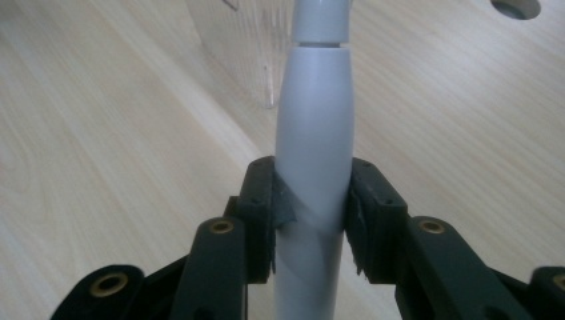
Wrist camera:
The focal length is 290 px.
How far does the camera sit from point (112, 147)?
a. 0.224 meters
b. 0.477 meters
a
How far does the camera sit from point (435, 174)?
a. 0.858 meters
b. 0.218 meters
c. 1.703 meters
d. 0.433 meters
b
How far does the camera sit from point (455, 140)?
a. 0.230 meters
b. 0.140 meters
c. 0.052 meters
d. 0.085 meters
a
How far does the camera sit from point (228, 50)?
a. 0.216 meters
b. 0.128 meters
a
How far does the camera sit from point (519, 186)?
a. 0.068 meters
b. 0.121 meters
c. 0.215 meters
c
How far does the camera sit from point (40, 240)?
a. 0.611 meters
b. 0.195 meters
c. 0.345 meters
b
